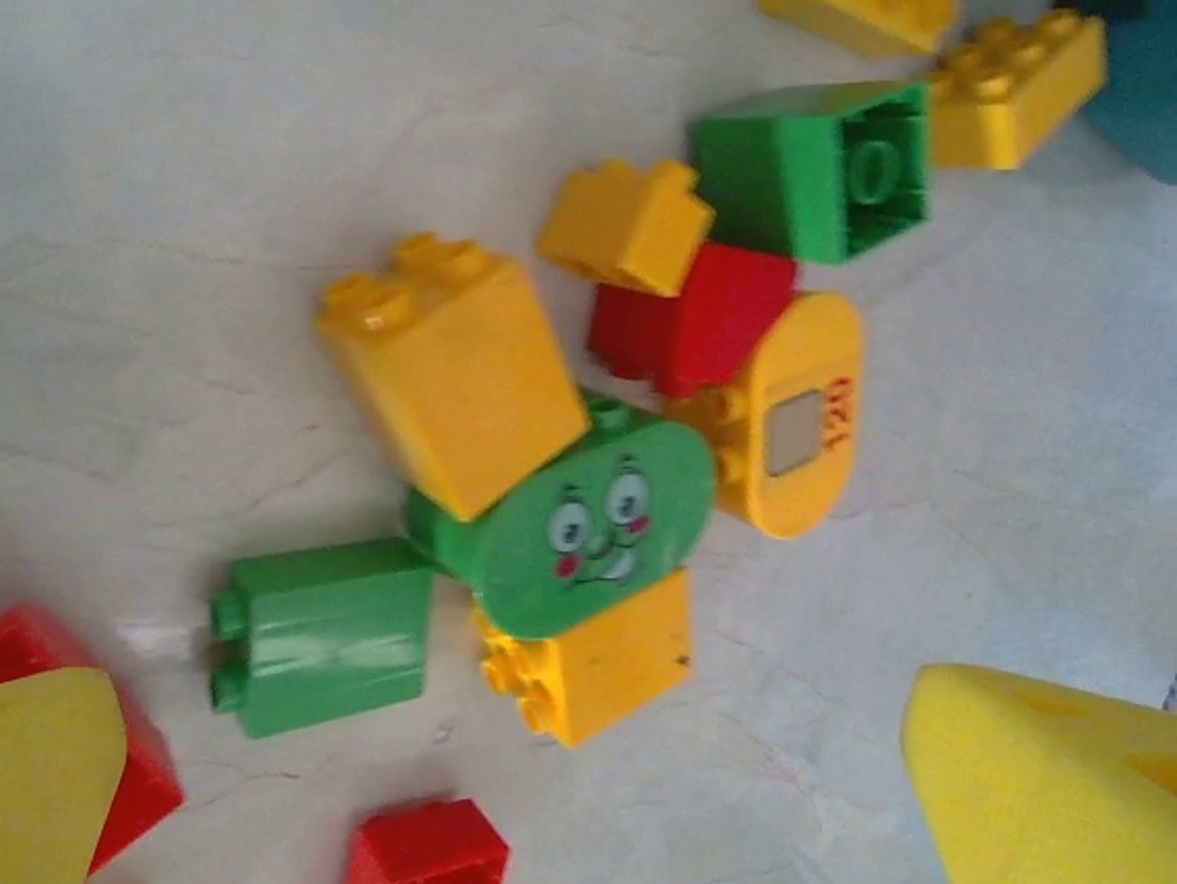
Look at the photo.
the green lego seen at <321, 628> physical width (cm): 4.3
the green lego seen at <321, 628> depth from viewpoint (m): 0.157
